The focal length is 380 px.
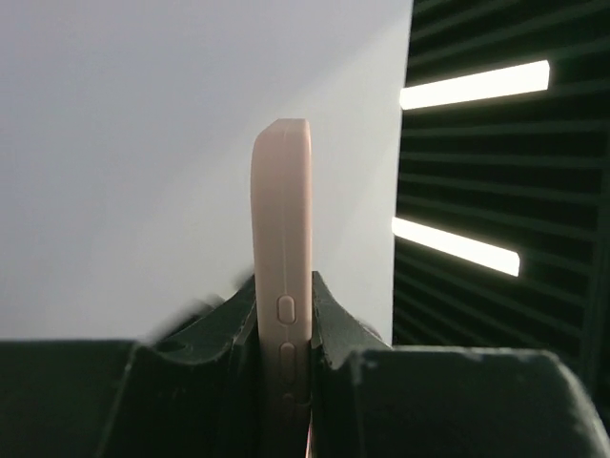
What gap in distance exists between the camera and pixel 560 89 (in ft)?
5.567

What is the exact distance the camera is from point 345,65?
2.566 ft

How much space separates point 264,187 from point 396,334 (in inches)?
126.59

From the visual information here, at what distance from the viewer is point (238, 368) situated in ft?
0.228

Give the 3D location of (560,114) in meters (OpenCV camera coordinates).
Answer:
(1.211, -0.560, 1.738)

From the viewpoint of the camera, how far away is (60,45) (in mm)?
558

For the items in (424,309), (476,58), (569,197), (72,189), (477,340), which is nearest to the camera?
(72,189)

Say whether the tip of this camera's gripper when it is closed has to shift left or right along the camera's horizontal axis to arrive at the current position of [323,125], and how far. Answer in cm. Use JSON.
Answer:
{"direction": "right", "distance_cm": 4.8}

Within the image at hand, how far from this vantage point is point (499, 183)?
2.079 meters

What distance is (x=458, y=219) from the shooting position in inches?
93.47

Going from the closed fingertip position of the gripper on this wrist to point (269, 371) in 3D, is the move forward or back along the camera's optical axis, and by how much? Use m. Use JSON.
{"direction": "back", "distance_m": 0.060}

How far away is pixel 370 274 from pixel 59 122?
2.329ft

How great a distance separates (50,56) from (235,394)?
67.6 centimetres

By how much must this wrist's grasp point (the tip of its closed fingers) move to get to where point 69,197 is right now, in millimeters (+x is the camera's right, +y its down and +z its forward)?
(-374, -74, 452)

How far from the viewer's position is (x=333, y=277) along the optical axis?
2.906 feet

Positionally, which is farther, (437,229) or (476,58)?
(437,229)

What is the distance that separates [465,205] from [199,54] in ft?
6.732

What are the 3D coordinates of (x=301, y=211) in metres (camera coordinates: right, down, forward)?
(0.000, -0.005, 0.080)

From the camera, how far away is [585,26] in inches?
64.44

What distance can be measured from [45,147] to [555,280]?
2.188 meters

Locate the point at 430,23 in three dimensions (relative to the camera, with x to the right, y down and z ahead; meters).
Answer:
(0.799, -1.315, 2.327)

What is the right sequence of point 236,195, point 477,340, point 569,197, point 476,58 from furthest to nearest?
point 477,340 → point 476,58 → point 569,197 → point 236,195

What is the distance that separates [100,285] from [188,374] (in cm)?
70.0

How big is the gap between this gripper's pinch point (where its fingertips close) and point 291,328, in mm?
63

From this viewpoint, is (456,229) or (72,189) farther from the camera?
(456,229)

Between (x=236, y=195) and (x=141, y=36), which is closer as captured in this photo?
(x=141, y=36)

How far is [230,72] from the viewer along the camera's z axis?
2.233ft
